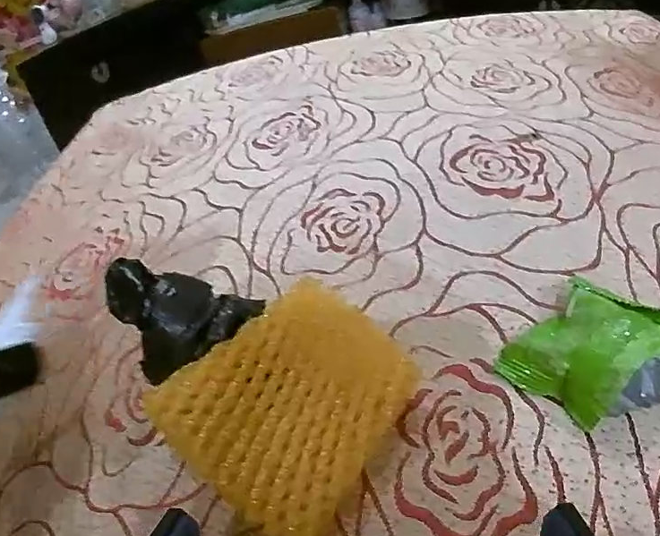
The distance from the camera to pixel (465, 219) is 0.27 m.
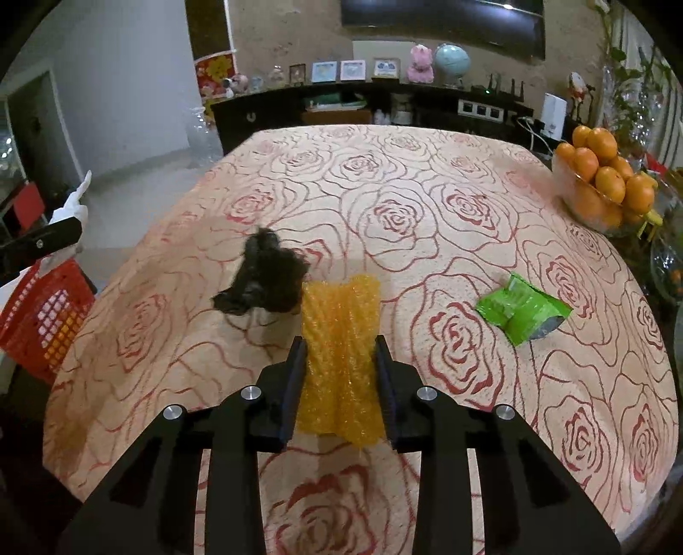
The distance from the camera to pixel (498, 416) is 0.06 m.
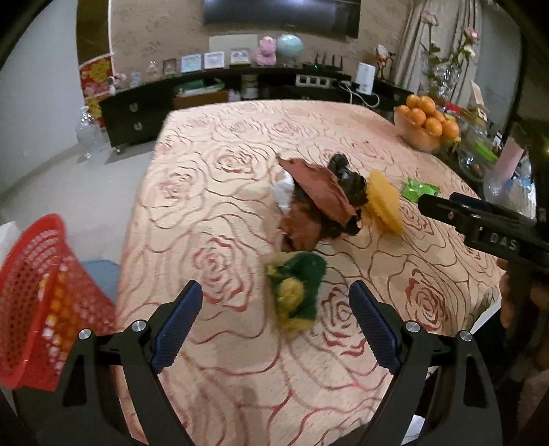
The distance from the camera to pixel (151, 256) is 0.19 m.
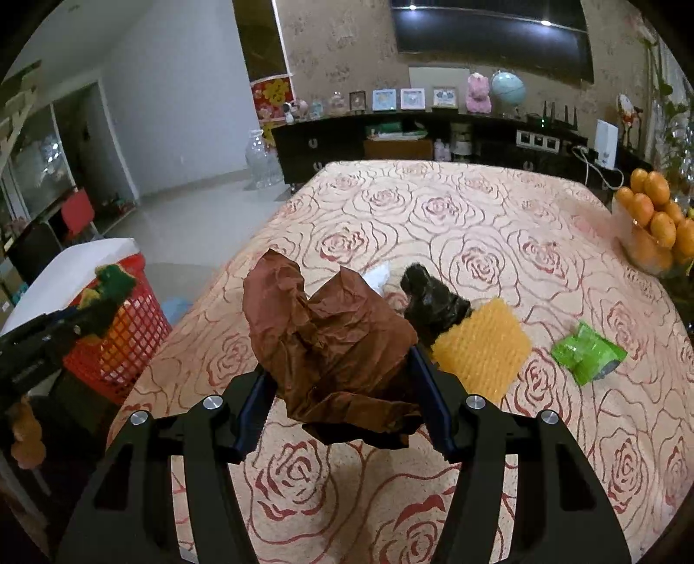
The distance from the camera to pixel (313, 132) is 1.26 m.
